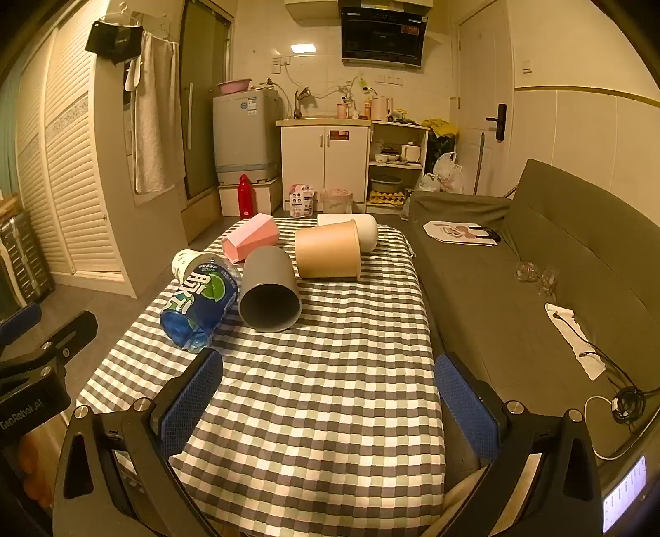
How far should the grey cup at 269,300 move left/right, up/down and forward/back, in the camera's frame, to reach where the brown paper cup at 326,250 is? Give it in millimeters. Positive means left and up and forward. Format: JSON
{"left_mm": -75, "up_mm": 66, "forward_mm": 17}

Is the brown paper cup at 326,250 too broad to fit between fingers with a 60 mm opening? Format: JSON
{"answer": true}

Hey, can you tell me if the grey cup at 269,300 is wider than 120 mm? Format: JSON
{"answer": false}

